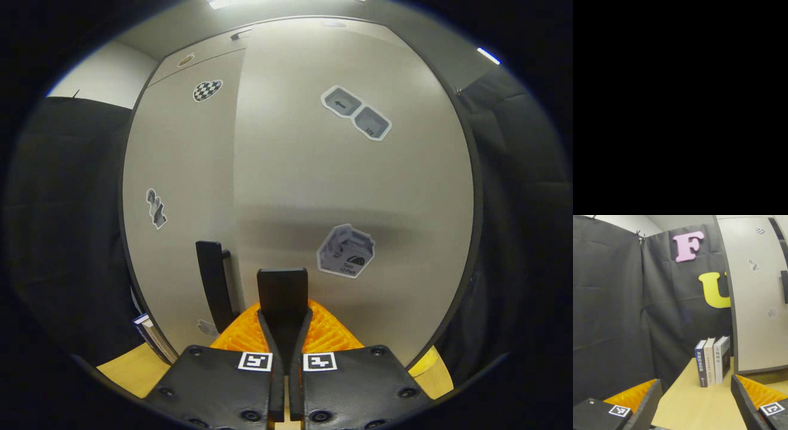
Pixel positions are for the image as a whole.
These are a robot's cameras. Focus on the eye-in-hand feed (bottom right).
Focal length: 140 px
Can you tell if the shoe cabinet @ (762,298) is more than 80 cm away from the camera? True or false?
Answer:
false
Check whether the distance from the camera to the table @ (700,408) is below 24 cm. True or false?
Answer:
false
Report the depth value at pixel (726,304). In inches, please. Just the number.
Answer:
38
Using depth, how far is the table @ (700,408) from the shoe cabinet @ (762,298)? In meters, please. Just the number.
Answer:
0.64
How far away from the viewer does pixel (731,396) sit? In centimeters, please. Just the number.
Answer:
55
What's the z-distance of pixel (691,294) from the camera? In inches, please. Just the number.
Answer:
41
